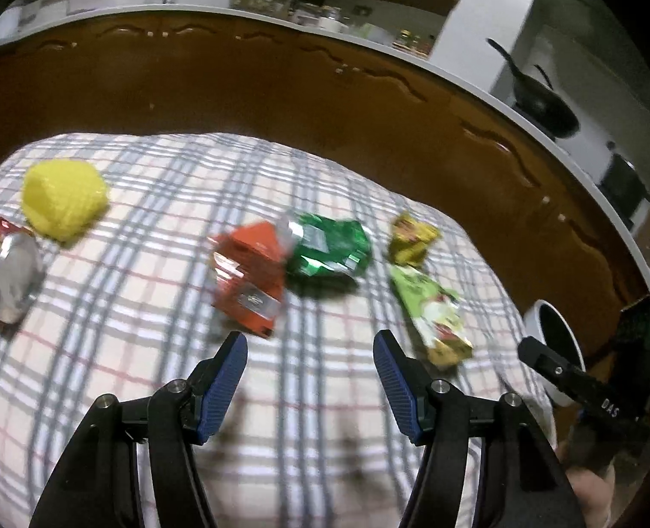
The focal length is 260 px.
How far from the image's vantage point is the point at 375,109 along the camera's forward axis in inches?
34.28

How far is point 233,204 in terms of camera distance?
25.4 cm

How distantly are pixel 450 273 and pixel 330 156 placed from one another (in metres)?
0.93

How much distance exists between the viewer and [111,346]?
0.12 metres

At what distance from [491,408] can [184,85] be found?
4.491 feet

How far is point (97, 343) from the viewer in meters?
0.12

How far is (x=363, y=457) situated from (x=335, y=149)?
1122 millimetres

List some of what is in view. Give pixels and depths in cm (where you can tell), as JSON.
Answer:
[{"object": "red can", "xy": [3, 278]}, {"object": "yellow ball", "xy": [63, 199]}, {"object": "green pouch", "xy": [432, 316], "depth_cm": 22.1}, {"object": "crushed green can", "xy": [329, 252], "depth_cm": 21.3}, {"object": "red wrapper", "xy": [250, 282], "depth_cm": 15.3}, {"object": "yellow wrapper", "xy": [410, 239], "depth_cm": 26.1}]

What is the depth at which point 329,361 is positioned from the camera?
0.596 ft

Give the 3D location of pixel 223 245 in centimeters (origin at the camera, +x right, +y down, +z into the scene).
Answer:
(-5.8, -1.1, 14.3)

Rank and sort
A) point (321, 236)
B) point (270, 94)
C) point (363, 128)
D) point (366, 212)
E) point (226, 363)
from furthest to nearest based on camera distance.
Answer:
point (270, 94), point (363, 128), point (366, 212), point (321, 236), point (226, 363)

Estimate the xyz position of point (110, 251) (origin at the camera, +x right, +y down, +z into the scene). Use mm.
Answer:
(-171, -11, 162)

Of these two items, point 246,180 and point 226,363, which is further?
point 246,180

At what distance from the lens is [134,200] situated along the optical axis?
0.678 ft

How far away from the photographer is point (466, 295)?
1.014ft

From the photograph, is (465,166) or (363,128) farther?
(363,128)

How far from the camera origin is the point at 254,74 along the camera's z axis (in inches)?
41.24

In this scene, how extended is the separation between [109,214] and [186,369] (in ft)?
0.54
